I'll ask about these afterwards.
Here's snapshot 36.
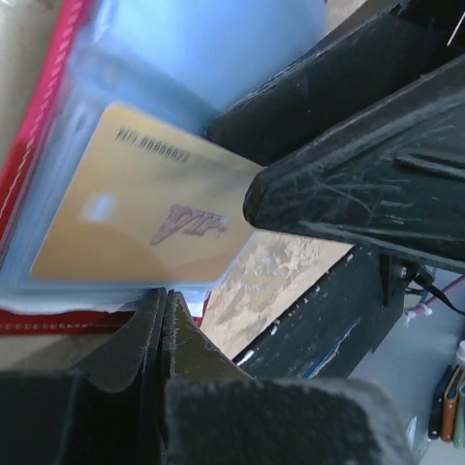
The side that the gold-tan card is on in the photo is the left.
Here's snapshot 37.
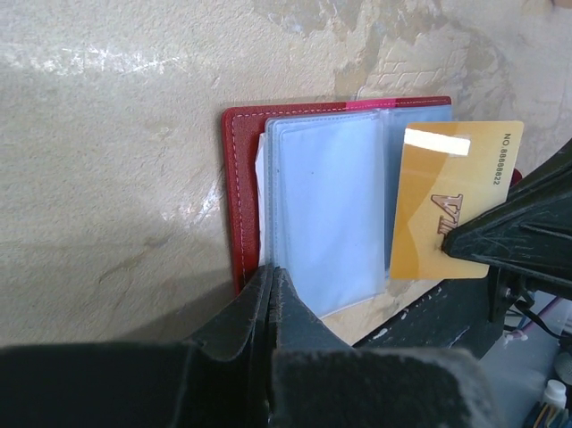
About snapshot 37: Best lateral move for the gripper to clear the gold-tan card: left.
